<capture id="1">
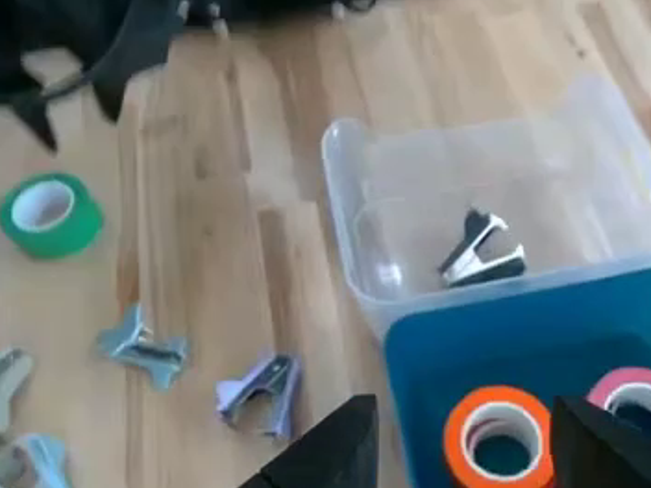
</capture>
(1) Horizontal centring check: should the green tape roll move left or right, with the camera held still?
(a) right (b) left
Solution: (a)
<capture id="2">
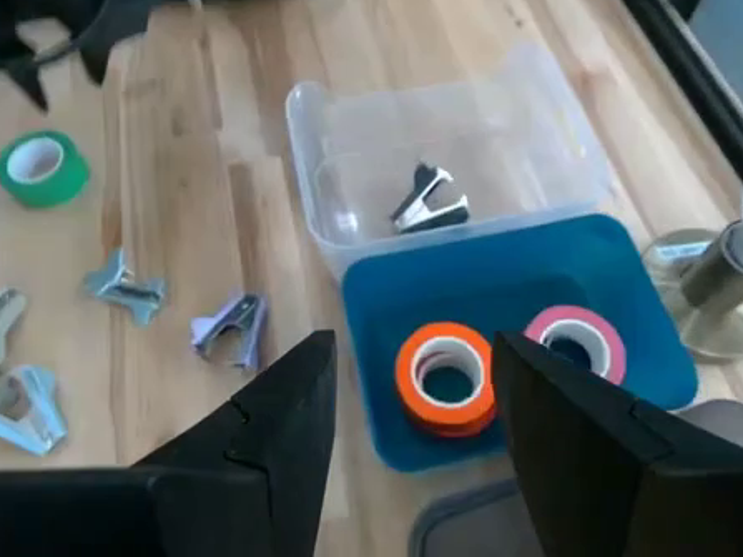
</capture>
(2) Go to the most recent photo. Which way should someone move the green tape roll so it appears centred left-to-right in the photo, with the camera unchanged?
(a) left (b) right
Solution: (b)
